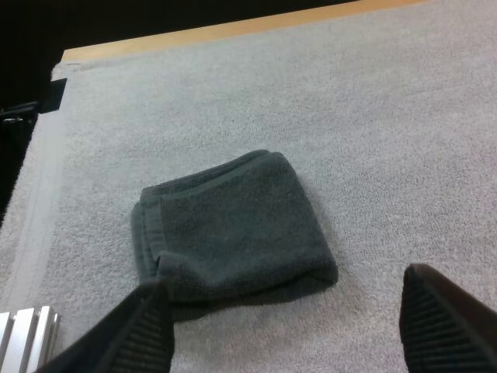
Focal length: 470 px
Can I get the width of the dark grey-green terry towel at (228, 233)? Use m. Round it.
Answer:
around 0.15m
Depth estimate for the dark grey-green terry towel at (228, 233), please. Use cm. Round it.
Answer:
around 37cm
